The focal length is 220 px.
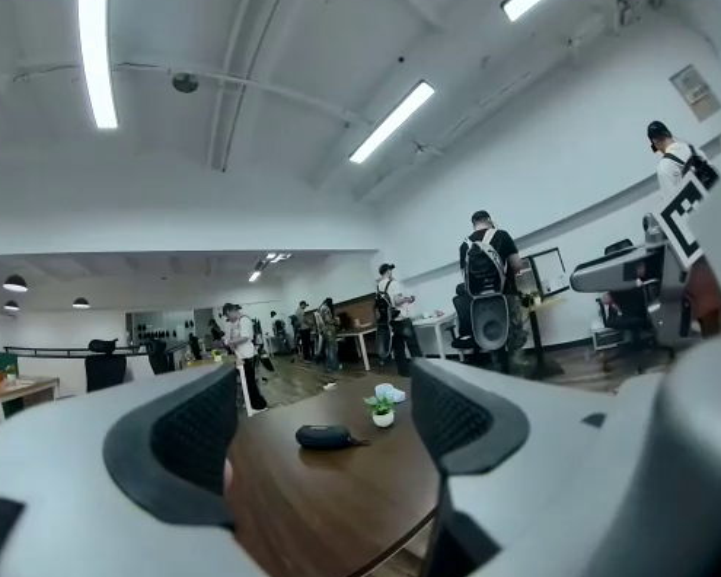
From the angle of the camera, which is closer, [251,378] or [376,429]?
[376,429]

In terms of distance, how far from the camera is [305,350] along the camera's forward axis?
570.0 centimetres

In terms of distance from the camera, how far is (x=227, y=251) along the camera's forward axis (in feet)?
7.97

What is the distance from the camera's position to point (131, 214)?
165.4 centimetres

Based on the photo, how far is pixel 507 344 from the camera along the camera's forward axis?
1788 millimetres

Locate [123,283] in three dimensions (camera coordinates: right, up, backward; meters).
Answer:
(-5.320, -0.090, -3.328)

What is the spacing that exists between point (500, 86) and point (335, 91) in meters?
2.15

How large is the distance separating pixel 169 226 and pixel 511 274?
3636mm

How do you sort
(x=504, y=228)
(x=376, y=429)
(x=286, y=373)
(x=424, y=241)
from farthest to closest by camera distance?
(x=286, y=373)
(x=424, y=241)
(x=504, y=228)
(x=376, y=429)

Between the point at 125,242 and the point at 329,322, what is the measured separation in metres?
3.80

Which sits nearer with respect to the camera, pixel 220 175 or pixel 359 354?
pixel 220 175

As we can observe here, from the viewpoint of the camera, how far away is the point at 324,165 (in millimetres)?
3094

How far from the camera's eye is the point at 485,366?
280.7cm

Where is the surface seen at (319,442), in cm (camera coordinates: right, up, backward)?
(-10.0, -43.5, -56.0)

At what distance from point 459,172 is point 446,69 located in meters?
1.42

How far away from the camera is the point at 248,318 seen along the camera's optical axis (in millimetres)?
2833

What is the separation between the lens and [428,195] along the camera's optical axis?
130.28 inches

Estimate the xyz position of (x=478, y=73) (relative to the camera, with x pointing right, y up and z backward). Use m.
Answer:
(1.552, 2.480, -1.805)

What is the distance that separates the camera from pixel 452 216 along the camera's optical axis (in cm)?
311.1

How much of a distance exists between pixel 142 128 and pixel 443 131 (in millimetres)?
4029

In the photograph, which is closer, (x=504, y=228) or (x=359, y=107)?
(x=359, y=107)

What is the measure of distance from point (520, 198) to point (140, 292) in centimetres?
722.8

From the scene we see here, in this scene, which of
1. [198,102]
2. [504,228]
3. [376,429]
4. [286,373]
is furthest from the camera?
[286,373]
